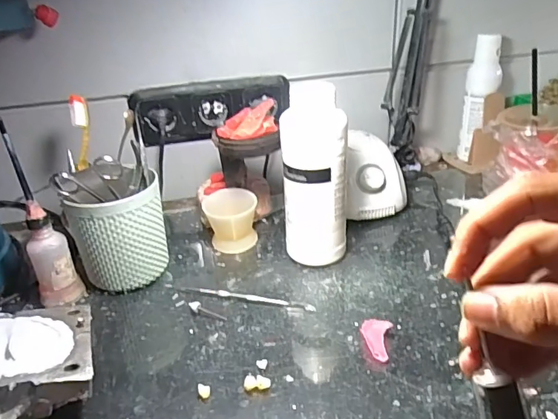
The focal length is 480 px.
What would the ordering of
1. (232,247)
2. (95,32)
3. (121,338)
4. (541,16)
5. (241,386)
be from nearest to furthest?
(241,386) → (121,338) → (232,247) → (95,32) → (541,16)

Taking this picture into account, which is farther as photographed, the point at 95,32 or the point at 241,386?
the point at 95,32

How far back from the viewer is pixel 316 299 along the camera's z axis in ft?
1.584

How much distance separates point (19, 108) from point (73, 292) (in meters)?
0.261

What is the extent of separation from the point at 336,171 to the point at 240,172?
0.565 feet

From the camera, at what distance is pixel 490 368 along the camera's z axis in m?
0.200

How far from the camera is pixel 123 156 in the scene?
0.516m

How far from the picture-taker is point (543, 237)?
0.200 meters

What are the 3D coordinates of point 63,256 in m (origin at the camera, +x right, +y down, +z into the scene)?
(-0.212, 0.046, 0.474)

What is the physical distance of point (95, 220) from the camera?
455mm

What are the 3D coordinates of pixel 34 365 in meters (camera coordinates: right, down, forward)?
(-0.177, 0.112, 0.348)

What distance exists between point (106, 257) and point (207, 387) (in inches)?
7.03

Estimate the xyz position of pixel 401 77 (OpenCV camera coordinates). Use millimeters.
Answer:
(168, -180, 660)

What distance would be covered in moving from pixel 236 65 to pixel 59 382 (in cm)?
54.7

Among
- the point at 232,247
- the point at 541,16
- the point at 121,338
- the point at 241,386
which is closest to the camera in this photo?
the point at 241,386

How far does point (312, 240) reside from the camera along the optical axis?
0.518 metres

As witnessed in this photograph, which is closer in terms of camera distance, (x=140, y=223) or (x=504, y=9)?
(x=140, y=223)

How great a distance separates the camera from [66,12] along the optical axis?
1.973 feet

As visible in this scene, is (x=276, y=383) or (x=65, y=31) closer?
(x=276, y=383)

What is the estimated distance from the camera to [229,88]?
2.152 feet

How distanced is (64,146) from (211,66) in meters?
0.243

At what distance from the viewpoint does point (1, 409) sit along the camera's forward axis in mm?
328

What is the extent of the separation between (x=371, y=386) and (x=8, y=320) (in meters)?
0.306
